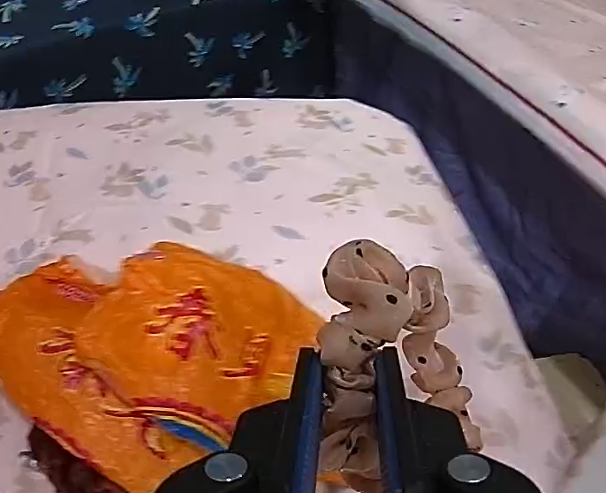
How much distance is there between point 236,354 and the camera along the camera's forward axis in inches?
8.50

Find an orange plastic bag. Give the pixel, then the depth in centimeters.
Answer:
(143, 355), 20.1 centimeters

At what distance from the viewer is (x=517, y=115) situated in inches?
18.05

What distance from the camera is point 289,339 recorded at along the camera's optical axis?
0.25 metres

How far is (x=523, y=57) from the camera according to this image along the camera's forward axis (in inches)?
18.47

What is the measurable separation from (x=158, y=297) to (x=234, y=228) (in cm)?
12.9

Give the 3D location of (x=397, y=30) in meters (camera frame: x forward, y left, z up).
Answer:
(0.547, -0.099, 0.232)

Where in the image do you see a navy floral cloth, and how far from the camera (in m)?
[99, 28], 0.561 m

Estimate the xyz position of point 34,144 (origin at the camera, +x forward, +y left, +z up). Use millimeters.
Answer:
(362, 200, 73)

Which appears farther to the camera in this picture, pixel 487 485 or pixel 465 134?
pixel 465 134

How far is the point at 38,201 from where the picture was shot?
1.079 ft

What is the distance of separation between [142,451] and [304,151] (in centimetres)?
26.0

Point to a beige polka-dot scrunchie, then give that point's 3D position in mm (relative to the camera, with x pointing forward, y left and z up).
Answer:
[390, 311], at (123, -20, -15)

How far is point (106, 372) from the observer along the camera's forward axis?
0.645 ft

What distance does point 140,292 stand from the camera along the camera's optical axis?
0.21 meters

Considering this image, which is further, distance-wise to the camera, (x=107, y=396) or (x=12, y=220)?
(x=12, y=220)

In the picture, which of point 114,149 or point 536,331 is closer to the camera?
point 114,149

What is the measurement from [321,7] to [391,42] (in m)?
0.12

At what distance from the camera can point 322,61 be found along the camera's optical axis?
815mm

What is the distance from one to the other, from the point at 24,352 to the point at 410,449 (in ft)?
0.60
